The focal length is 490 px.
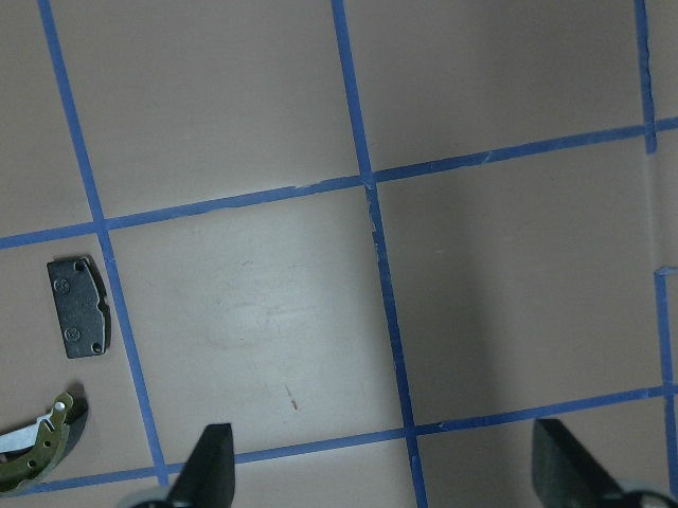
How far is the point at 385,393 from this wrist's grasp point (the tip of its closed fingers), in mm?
306

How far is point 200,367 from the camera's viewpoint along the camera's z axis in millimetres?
455

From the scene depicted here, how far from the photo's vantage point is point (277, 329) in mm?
449

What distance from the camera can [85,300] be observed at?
43.8 cm

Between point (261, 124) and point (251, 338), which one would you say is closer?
point (261, 124)

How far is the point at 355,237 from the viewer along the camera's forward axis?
17.09 inches

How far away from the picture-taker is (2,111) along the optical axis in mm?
422

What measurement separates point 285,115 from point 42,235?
0.24m

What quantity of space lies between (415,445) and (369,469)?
5.1 cm

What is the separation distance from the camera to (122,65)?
16.32 inches

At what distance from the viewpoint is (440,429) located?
461mm

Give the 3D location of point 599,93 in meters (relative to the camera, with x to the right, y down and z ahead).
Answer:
(0.216, -0.136, 0.411)

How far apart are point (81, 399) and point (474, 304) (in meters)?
0.38

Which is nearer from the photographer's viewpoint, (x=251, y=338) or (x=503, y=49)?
(x=503, y=49)

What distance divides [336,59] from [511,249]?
0.728ft

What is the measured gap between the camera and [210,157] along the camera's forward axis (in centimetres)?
42.6

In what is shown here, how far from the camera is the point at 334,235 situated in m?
0.43

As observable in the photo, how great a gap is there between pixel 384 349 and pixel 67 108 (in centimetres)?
34.8

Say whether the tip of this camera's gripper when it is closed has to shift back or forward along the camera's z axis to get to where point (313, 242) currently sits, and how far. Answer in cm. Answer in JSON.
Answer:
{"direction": "forward", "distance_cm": 27.5}

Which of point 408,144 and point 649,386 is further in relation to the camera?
point 649,386

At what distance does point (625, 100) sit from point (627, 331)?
0.20 meters

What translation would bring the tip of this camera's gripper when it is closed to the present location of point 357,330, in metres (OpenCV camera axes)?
(0.002, 0.011, 0.287)

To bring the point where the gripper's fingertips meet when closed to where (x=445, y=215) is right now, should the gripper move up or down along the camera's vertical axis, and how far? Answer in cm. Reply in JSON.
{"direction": "up", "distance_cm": 9.3}

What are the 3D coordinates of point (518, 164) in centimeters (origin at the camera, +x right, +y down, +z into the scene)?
(15.2, -7.9, 42.2)

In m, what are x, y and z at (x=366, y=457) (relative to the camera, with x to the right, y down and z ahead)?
(0.023, 0.192, 0.467)
